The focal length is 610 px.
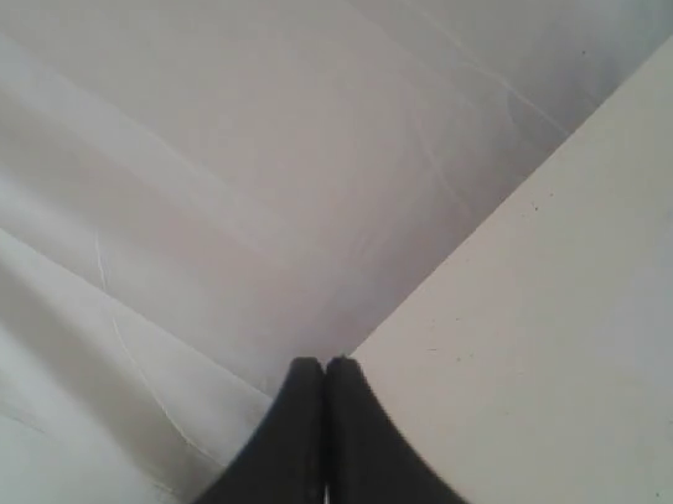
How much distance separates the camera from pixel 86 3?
0.60 metres

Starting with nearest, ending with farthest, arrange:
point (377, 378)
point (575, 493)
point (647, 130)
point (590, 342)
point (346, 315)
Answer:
point (575, 493), point (590, 342), point (647, 130), point (377, 378), point (346, 315)

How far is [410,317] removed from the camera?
0.68 meters

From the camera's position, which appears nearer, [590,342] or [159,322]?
[590,342]

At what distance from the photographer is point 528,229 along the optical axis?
1.979ft

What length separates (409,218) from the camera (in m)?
0.72

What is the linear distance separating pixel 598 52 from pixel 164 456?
2.297 feet

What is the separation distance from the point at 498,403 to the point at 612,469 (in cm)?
11.9

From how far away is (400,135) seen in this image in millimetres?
687

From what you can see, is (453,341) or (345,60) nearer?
(453,341)

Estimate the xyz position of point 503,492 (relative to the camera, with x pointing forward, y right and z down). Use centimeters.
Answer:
(39.1, 10.4, 15.0)

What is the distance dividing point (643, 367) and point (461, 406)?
0.15m

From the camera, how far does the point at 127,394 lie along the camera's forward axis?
0.73 meters

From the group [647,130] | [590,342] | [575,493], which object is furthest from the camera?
[647,130]

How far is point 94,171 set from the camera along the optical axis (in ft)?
2.14

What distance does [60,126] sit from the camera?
635 mm

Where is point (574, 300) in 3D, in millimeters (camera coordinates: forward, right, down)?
(467, 178, 36)

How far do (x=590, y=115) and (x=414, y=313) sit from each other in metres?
0.31

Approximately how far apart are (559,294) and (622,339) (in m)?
0.09

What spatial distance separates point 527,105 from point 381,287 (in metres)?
0.27

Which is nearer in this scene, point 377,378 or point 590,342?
point 590,342

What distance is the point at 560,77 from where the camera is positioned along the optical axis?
0.70 m

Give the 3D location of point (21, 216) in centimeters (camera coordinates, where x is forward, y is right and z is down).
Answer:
(65.8, -34.3, -3.9)
